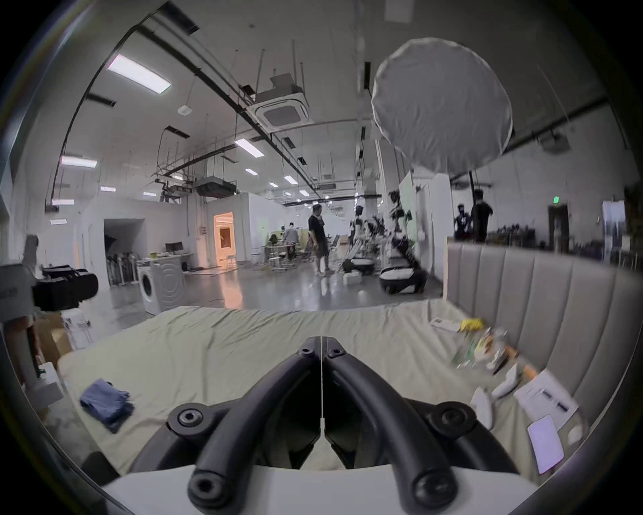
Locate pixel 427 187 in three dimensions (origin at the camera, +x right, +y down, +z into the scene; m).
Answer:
(2.001, -1.321, 3.078)

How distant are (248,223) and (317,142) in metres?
4.407

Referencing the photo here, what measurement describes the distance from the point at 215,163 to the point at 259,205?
2.667 meters

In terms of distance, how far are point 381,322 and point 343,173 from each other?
795.3cm

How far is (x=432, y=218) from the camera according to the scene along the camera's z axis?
9.940 feet

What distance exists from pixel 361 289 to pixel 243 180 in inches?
284.76

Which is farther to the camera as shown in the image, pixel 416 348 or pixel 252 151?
pixel 252 151

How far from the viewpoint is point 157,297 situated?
6.432 ft

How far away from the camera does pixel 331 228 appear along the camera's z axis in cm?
742.5

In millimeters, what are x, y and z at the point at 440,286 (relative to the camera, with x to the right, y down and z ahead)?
(1899, 457, 2652)

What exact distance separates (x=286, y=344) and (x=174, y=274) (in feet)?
8.543

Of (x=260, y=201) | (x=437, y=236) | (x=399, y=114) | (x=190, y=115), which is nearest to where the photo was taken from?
(x=399, y=114)

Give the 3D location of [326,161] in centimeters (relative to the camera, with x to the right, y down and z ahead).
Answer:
(18.8, -431.2, 781.0)

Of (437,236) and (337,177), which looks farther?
(337,177)

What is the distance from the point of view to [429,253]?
3370mm

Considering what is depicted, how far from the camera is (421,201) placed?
3603mm

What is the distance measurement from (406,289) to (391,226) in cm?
96.2

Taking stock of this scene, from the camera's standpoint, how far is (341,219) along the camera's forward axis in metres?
7.376

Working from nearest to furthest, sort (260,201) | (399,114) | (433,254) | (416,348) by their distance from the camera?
(416,348), (399,114), (433,254), (260,201)

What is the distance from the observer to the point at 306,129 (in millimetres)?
6181

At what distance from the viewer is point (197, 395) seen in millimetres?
394

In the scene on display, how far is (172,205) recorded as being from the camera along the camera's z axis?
6.041 meters

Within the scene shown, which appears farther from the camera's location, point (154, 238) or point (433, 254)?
point (154, 238)
